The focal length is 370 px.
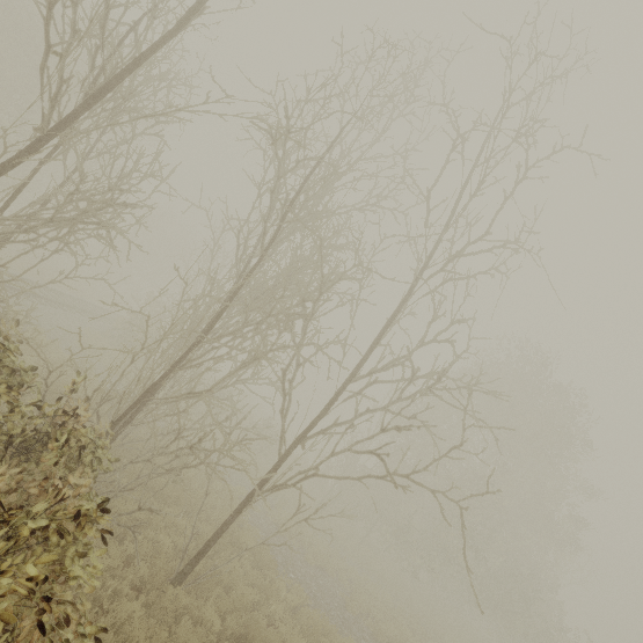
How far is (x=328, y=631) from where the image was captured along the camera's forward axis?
10681 mm

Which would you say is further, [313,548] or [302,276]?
[313,548]

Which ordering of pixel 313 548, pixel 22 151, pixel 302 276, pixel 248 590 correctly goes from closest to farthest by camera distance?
pixel 22 151 → pixel 248 590 → pixel 302 276 → pixel 313 548

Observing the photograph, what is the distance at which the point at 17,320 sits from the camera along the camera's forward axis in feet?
17.2

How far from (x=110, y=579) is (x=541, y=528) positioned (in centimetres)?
2904

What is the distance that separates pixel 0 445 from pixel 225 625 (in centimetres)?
619

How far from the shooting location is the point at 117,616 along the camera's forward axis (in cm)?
608

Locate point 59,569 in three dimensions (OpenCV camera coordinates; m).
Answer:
(-2.56, 2.43, 3.75)

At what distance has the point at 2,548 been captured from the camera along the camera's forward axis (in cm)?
345

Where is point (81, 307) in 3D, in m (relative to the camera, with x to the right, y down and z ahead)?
(-14.96, -0.89, 24.00)

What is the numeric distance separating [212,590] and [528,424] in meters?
23.5

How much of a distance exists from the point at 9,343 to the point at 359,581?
19.6 m

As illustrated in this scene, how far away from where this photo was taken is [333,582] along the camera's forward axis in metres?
15.8

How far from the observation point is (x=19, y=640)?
3.04 meters

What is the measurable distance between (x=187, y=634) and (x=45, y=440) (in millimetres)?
4466

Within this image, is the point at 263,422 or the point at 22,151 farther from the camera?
the point at 263,422

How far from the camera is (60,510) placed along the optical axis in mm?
3819

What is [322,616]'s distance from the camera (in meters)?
12.1

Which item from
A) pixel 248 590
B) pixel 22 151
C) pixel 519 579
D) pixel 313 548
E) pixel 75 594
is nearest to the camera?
pixel 22 151

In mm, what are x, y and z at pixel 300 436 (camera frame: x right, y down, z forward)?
(-428, 2467, 8009)

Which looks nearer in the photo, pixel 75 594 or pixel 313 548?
pixel 75 594
